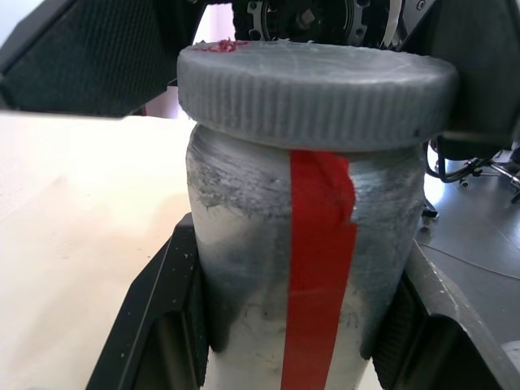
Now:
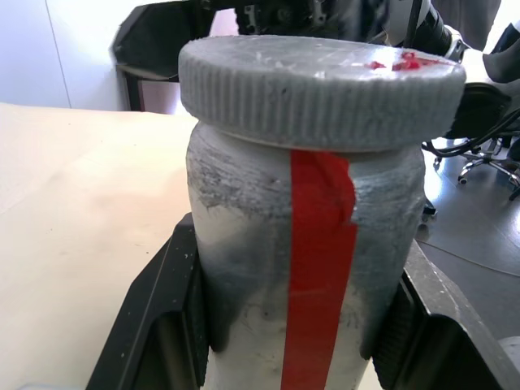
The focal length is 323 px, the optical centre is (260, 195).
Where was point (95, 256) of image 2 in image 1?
[97, 260]
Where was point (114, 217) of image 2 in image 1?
[116, 221]
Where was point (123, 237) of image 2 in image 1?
[124, 241]
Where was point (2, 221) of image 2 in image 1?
[4, 225]
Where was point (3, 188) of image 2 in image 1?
[6, 192]
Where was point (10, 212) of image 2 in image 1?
[12, 216]
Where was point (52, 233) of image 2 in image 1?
[54, 237]
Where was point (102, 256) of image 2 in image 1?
[104, 259]
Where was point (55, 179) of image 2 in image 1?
[57, 184]
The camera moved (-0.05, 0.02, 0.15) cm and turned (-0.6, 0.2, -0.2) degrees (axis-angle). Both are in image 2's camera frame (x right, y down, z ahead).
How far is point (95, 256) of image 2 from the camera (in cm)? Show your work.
Same point in image 1: (97, 260)
Lens distortion: small
With the camera's turn undone = (97, 260) rotated by (0.6, -0.2, 0.2) degrees = (96, 256)
Disparity in x = 96 - 95 = 1 px, too small to triangulate
Depth by eye ~ 26.3 cm
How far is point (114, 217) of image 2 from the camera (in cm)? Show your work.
Same point in image 1: (116, 221)
Lens distortion: small
With the camera's turn undone = (116, 221) rotated by (0.6, -0.2, 0.2) degrees = (115, 217)
Disparity in x = 115 - 114 = 1 px, too small to triangulate
Depth by eye ~ 31.3 cm
